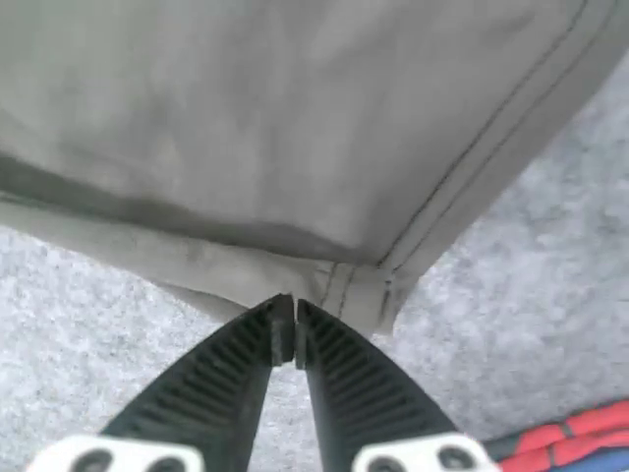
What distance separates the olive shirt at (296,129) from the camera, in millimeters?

143

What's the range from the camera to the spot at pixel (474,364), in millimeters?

185

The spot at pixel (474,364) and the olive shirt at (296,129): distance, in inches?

4.7

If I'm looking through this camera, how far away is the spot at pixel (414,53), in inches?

5.1

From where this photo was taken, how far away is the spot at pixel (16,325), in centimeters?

18.8

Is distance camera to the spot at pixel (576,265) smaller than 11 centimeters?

No.

